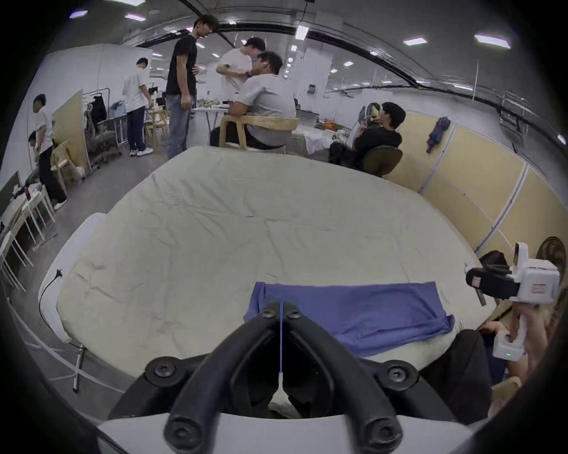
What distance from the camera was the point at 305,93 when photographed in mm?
4755

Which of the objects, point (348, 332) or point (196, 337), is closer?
point (196, 337)

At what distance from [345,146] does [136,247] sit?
1928 millimetres

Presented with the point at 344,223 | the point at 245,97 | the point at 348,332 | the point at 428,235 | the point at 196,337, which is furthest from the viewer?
the point at 245,97

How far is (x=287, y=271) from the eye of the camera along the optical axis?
14.83 inches

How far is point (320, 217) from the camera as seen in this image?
55.9 cm

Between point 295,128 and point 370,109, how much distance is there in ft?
3.366

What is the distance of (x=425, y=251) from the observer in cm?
54.2

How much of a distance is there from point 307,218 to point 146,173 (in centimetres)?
208.2

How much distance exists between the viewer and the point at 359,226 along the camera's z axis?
1.867ft

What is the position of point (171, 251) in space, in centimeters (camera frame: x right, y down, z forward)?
(-27.0, 5.8, 34.3)

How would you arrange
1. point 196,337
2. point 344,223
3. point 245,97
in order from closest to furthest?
point 196,337 < point 344,223 < point 245,97

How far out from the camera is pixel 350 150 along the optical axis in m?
1.543

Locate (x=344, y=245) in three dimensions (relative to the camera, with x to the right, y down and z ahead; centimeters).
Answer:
(17.9, 5.3, 47.7)

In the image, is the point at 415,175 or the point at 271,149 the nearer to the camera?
the point at 271,149

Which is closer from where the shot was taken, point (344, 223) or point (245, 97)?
point (344, 223)

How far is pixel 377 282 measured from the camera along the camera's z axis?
0.394 metres

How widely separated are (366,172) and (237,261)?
1608 millimetres

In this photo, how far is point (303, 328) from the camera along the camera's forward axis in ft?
0.231

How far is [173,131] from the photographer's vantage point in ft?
3.460

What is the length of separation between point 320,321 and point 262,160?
0.828m

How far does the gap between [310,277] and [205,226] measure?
12.02 inches

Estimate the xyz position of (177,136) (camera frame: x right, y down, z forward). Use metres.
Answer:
(-0.901, -0.770, 1.097)
